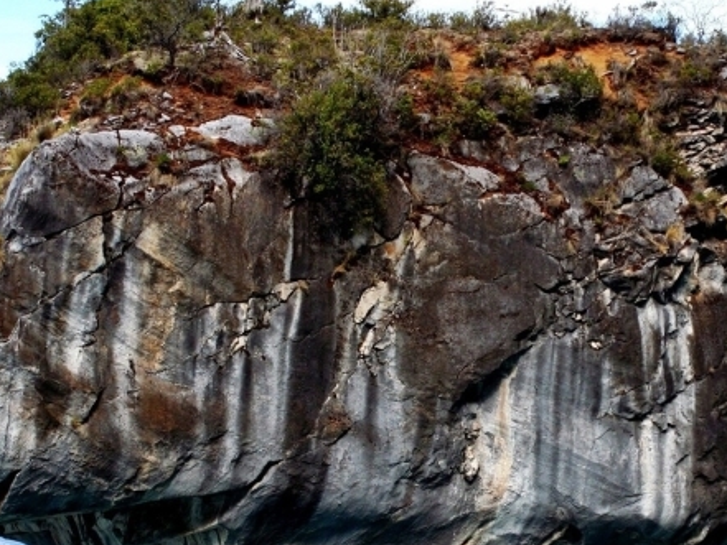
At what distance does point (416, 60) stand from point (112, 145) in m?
9.52

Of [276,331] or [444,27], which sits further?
[444,27]

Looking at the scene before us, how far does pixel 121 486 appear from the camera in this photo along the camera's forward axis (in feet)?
111

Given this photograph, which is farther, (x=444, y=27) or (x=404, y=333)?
(x=444, y=27)

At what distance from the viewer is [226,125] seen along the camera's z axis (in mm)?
37536

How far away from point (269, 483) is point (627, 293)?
979 centimetres

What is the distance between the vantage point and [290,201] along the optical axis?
119 feet

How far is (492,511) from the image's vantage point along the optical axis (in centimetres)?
3602

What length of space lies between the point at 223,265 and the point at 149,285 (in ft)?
5.59

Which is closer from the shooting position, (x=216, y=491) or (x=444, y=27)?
(x=216, y=491)

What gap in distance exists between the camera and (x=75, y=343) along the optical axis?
1337 inches

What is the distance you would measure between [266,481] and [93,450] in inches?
146

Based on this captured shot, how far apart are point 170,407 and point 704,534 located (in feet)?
43.2

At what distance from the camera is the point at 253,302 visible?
1394 inches

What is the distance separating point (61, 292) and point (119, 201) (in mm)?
2352

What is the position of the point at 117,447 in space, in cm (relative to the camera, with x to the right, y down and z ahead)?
(-511, 365, 3383)

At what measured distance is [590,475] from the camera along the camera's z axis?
3624 cm

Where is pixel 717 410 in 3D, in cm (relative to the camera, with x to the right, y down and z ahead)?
(853, 333, 3804)

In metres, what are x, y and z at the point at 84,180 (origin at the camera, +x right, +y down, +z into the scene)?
(-5.89, -1.95, 34.74)

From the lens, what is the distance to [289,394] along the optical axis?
35.2 m

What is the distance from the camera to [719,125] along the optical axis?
140ft
